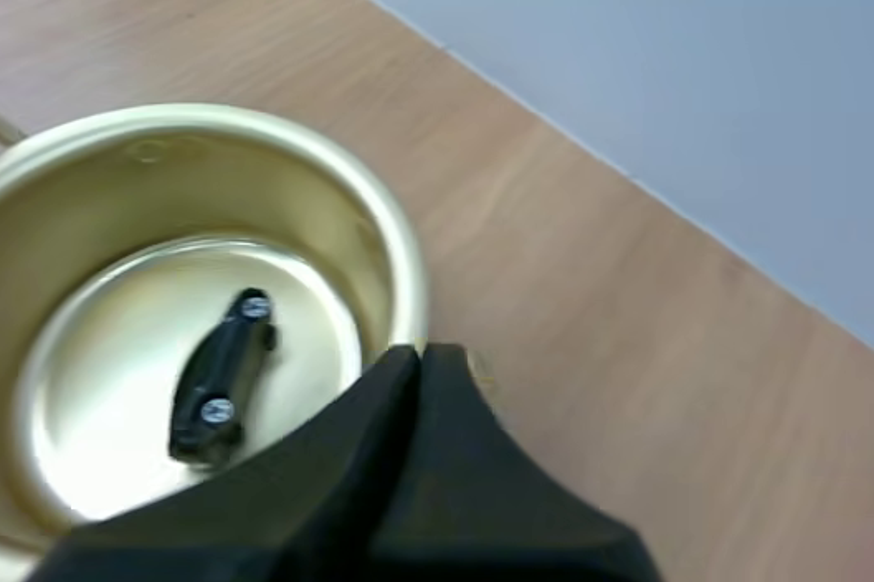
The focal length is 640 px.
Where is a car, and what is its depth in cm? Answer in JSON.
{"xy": [225, 374], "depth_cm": 23.2}
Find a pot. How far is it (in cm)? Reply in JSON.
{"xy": [379, 230], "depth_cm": 22.1}
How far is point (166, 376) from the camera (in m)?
0.244
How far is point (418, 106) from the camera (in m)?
0.359
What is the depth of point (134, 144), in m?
0.230
